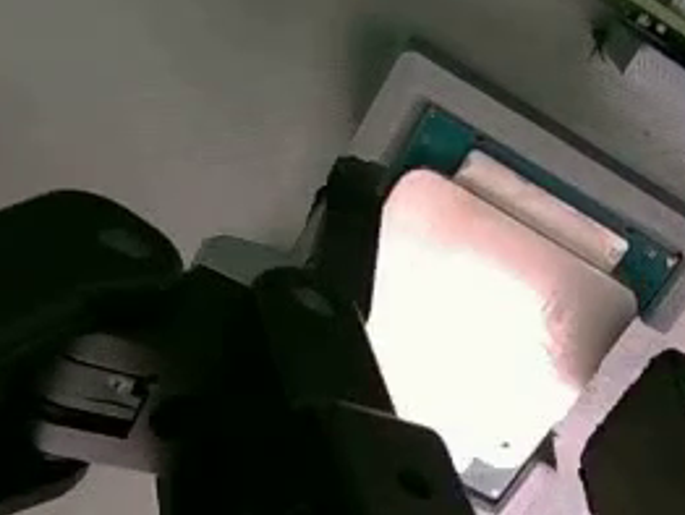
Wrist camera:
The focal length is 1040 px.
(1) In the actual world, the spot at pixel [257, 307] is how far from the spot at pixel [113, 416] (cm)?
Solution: Just about 1.8 centimeters.
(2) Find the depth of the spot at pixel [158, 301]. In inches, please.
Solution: Somewhere near 4.2 inches.
